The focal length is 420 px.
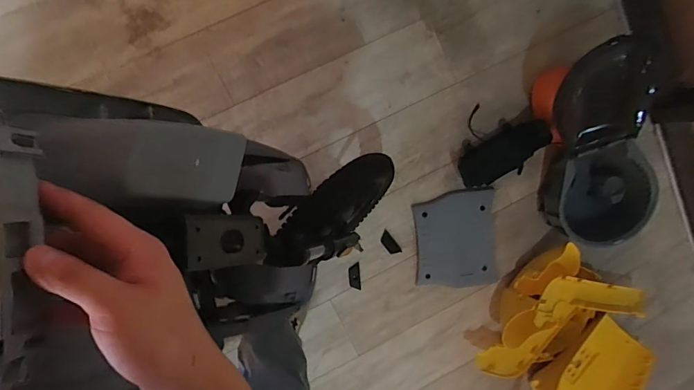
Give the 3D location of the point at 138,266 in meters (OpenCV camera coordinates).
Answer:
(-0.125, 0.043, 0.253)

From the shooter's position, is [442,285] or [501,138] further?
[442,285]

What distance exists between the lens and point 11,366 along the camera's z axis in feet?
0.79

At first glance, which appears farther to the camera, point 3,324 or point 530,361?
point 530,361

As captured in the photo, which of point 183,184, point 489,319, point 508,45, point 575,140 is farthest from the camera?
point 489,319

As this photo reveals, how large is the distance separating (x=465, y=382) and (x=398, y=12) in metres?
1.11

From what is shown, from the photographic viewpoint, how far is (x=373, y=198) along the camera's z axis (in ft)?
3.54

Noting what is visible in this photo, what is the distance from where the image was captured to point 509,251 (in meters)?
1.29

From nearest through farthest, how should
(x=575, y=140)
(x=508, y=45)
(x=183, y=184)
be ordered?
(x=183, y=184)
(x=575, y=140)
(x=508, y=45)

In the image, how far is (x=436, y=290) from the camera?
1294 millimetres

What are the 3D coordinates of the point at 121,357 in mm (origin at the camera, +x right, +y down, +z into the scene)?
(-124, 90, 232)

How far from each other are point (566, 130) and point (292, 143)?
0.71 meters

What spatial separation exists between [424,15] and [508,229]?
66.2 centimetres

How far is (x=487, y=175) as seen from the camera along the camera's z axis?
3.971 feet

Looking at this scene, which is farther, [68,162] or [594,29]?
[594,29]

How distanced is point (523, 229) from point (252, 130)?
0.84m

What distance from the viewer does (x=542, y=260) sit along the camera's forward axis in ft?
4.09

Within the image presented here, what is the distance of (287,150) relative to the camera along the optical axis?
1.14 m

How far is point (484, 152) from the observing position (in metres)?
1.18

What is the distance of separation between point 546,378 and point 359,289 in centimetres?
60.8

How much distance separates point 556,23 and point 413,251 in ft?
2.50

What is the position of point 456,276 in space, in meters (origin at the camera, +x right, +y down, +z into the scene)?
(0.336, 0.251, 1.290)

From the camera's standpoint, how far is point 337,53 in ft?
3.64
